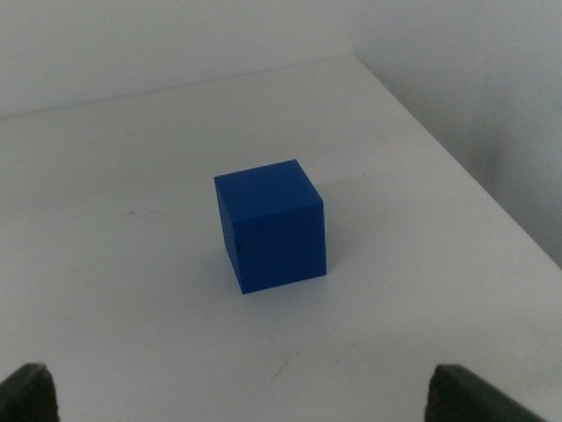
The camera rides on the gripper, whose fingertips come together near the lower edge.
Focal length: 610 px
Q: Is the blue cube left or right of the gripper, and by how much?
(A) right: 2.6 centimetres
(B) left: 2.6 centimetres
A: A
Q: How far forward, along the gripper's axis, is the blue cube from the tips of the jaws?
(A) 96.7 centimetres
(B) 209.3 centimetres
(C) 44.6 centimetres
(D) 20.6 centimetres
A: D
